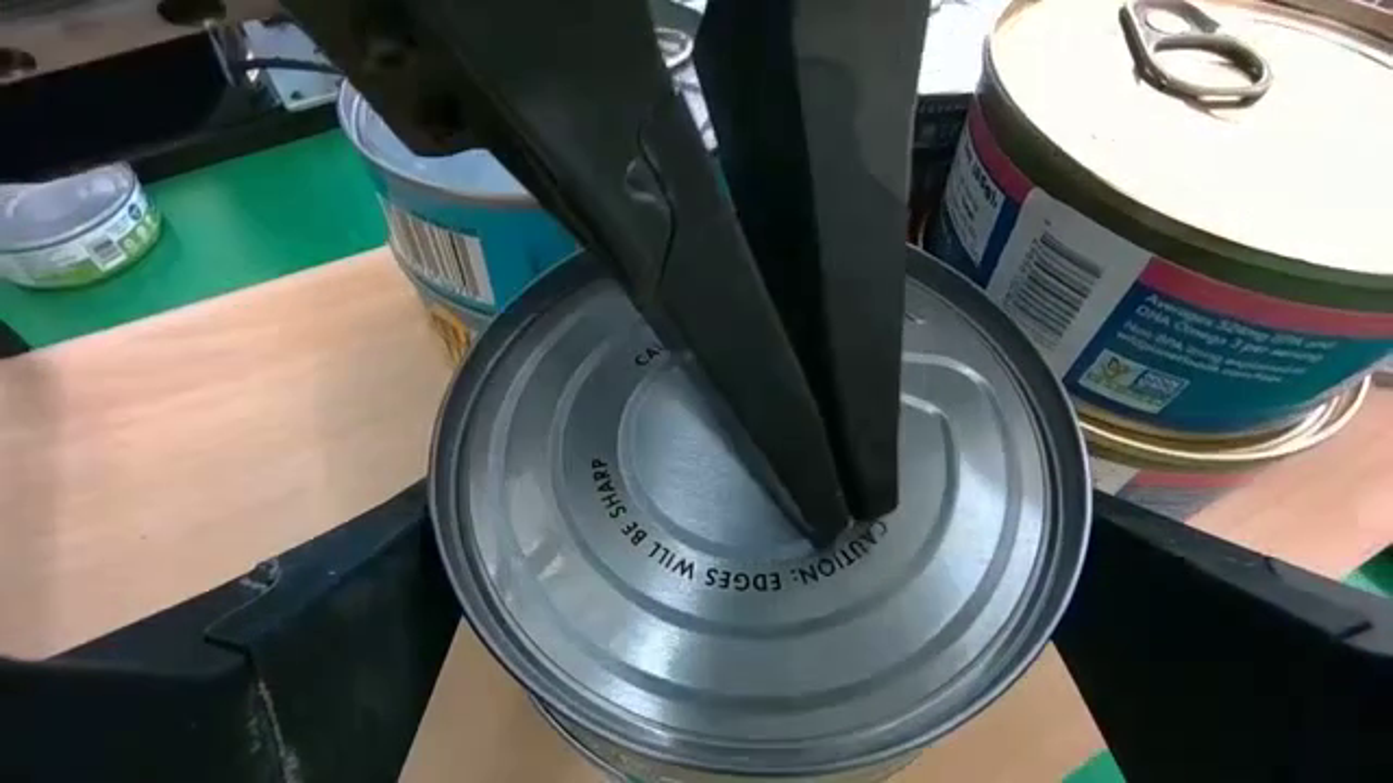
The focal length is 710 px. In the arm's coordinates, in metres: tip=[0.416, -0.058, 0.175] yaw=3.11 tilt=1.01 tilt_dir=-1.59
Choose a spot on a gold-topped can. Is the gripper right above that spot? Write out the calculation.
Gold-topped can: at (1187, 218)
Where the gripper would land: (763, 513)
Error right in the picture ≈ 0.052 m
Error up in the picture ≈ 0.021 m
Picture right, in the arm's axes = (cos(yaw), sin(yaw)) = (cos(3.11), sin(3.11)) = (-1.000, 0.032)
Picture up, in the arm's axes = (-sin(yaw), cos(yaw)) = (-0.032, -1.000)
Move = error right * picture right + error up * picture up = 0.052 * (-1.000, 0.032) + 0.021 * (-0.032, -1.000) = (-0.053, -0.019) m
Goal = tip + move = (0.416, -0.058) + (-0.053, -0.019) = (0.363, -0.077) m
Distance to move = sqrt((-0.053)^2 + (-0.019)^2) = 0.056 m
Lined up (within 0.02 m)? 0.056 >= 0.02, so no
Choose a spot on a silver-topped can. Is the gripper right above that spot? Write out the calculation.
Silver-topped can: at (571, 512)
Where the gripper would land: (763, 513)
Error right in the picture ≈ -0.026 m
Error up in the picture ≈ -0.012 m
Picture right, in the arm's axes = (cos(yaw), sin(yaw)) = (cos(3.11), sin(3.11)) = (-1.000, 0.032)
Picture up, in the arm's axes = (-sin(yaw), cos(yaw)) = (-0.032, -1.000)
Move = error right * picture right + error up * picture up = -0.026 * (-1.000, 0.032) + (-0.012) * (-0.032, -1.000) = (0.026, 0.011) m
Goal = tip + move = (0.416, -0.058) + (0.026, 0.011) = (0.442, -0.047) m
Distance to move = sqrt(0.026^2 + 0.011^2) = 0.028 m
Lined up (within 0.02 m)? 0.028 >= 0.02, so no
